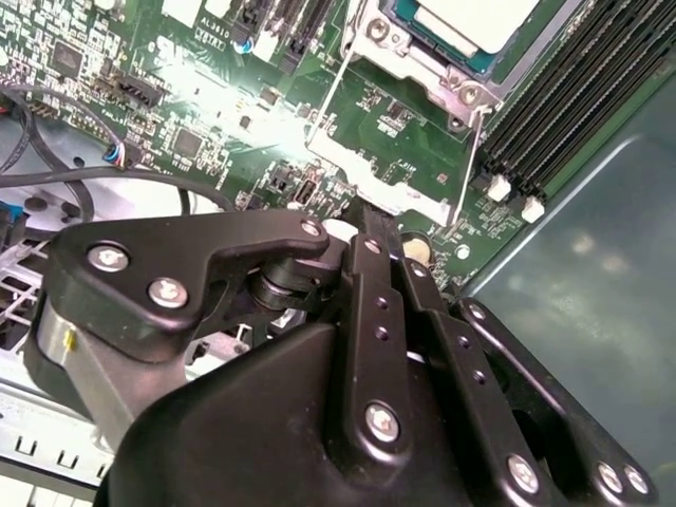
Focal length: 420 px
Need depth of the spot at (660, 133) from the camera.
about 16.8 centimetres

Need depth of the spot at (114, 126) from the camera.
about 19.5 centimetres

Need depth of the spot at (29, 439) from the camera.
about 18.9 centimetres

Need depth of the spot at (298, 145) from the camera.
about 19.6 centimetres

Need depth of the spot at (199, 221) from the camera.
about 9.7 centimetres

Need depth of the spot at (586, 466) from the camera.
about 8.2 centimetres

